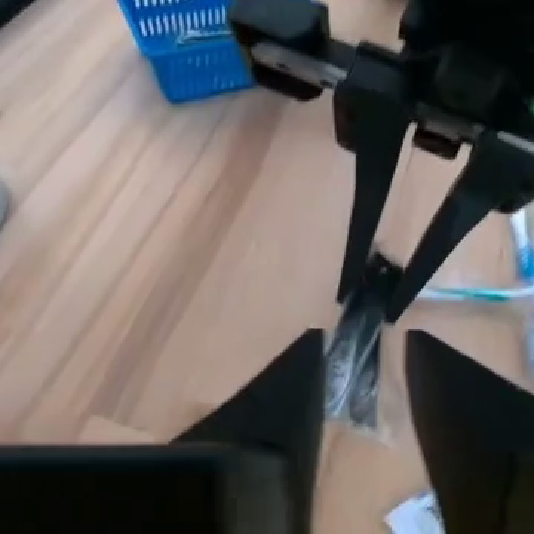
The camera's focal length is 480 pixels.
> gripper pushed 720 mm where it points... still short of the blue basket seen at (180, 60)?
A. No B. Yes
A.
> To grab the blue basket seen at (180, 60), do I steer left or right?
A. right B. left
B.
